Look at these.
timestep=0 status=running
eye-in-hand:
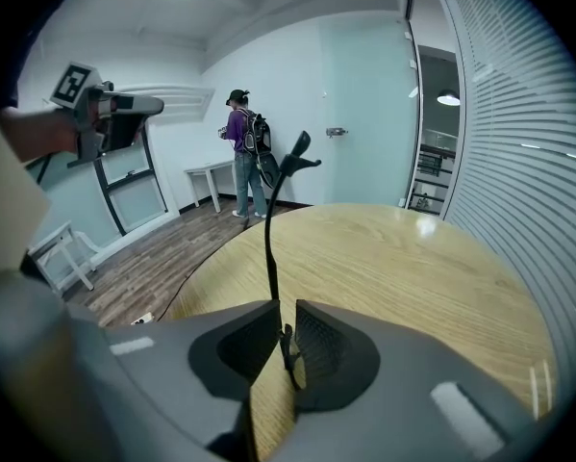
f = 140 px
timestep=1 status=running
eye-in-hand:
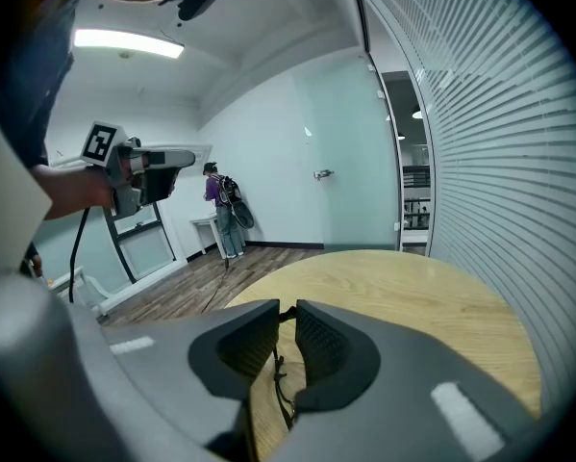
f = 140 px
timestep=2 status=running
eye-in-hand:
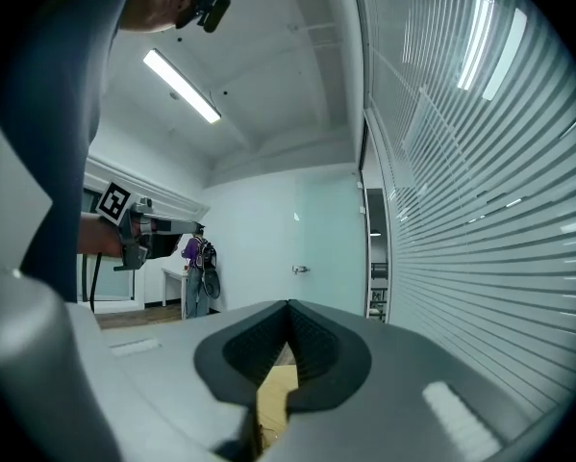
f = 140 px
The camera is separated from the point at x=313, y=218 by 1.96 meters.
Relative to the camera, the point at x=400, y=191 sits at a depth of 0.54 meters.
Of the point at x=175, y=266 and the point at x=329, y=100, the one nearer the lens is the point at x=329, y=100.
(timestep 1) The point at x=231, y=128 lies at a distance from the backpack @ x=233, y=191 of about 1.05 meters.
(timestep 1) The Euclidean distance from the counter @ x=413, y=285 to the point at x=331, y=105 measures 1.77 meters.
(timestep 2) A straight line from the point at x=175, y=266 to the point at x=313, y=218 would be 2.84 meters long.
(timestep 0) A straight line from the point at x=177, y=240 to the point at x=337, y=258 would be 2.11 meters long.
